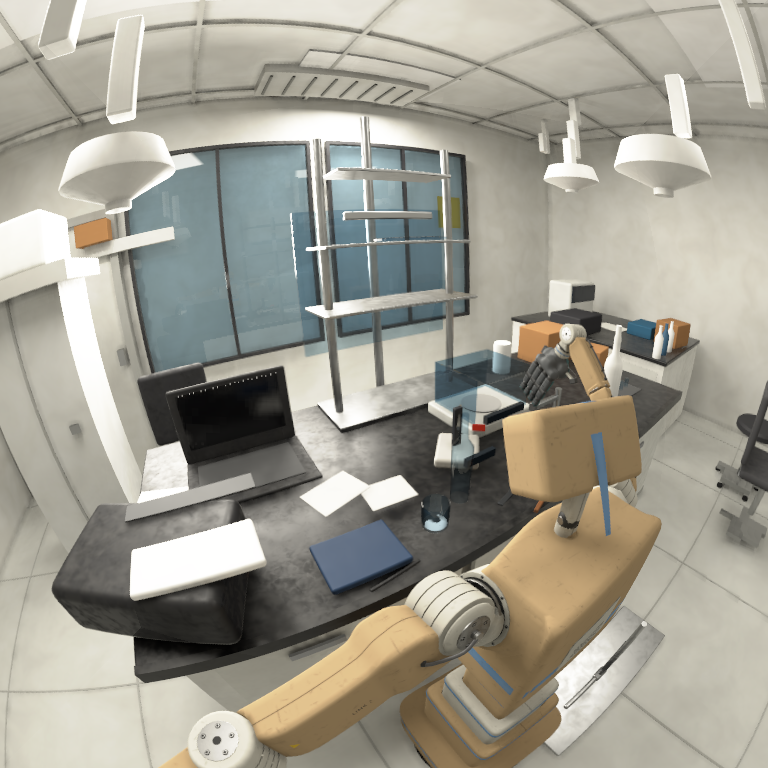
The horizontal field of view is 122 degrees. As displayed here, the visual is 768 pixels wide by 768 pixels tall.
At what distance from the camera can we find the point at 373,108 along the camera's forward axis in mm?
2789

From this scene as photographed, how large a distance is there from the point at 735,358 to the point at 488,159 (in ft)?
11.90

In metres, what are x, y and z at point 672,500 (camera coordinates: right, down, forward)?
(2.201, 0.889, 2.026)

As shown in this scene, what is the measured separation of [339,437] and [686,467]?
299.0 centimetres

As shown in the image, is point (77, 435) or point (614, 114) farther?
point (614, 114)

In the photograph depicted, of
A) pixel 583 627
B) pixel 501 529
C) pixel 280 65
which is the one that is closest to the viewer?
pixel 583 627

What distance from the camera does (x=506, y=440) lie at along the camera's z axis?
524 mm

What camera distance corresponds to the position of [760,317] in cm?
216.4

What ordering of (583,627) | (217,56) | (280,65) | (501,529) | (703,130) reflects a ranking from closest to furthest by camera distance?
(583,627)
(501,529)
(217,56)
(280,65)
(703,130)

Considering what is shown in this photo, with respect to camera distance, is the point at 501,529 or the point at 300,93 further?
the point at 300,93

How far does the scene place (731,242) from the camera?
2253 millimetres

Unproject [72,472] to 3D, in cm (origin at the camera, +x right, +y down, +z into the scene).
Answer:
(-179.8, 51.1, 148.5)

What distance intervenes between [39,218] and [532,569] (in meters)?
2.25

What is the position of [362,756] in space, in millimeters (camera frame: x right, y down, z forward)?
(-86, 1496, 887)

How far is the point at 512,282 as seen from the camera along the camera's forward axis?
435.4 centimetres

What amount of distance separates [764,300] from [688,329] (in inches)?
41.89

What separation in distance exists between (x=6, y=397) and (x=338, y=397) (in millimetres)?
1920

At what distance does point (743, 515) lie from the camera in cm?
156.7

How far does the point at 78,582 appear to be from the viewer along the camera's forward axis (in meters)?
0.60

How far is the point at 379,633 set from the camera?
14.81 inches

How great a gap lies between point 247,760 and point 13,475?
3.80m

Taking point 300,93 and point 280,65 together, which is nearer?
point 280,65

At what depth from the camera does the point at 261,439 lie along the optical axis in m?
1.58
